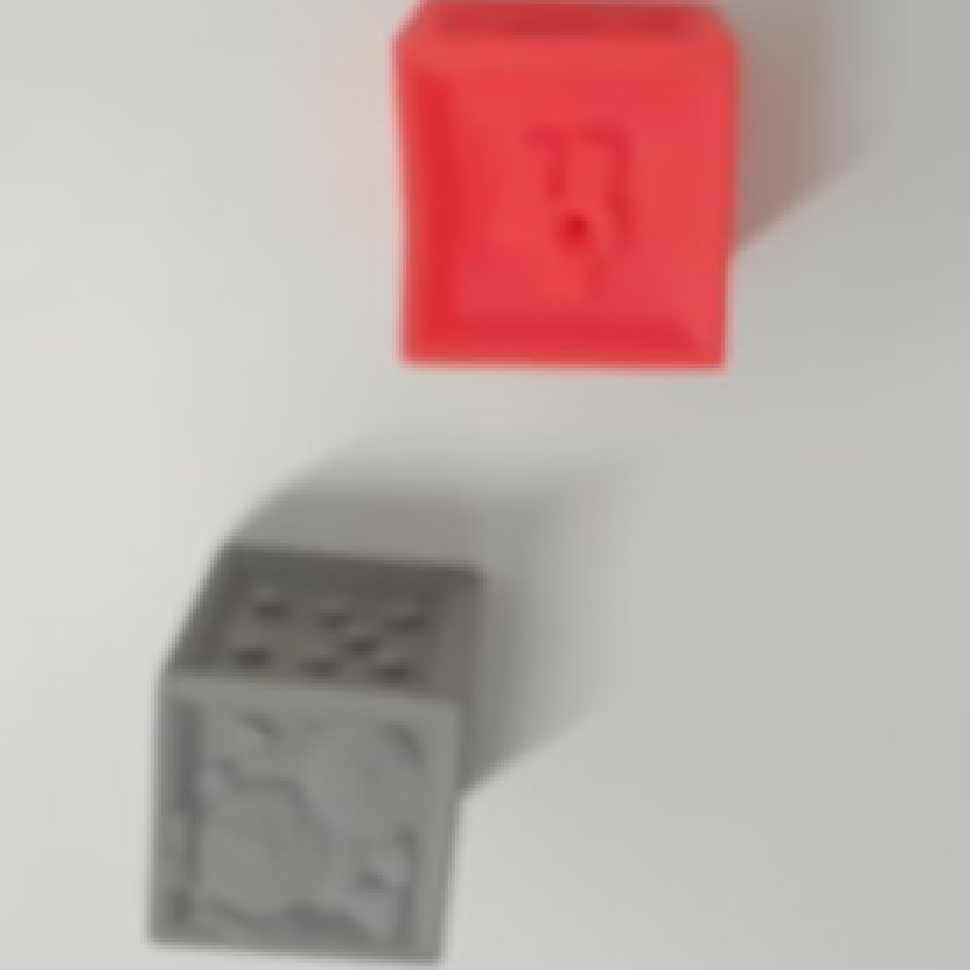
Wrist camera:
Before I do anything, I need to know how wide the grey cube seen at (316, 670) is. [inches] Leave out the unit.
2.1
Looking at this photo, what's the depth of the grey cube seen at (316, 670)? [inches] Leave out the unit.
12.5
real length of the grey cube seen at (316, 670)? [inches] Leave out the unit.
3.0
Determine the distance from the red cube seen at (569, 127) to the grey cube seen at (316, 670). [inches] Leave out the unit.
4.3
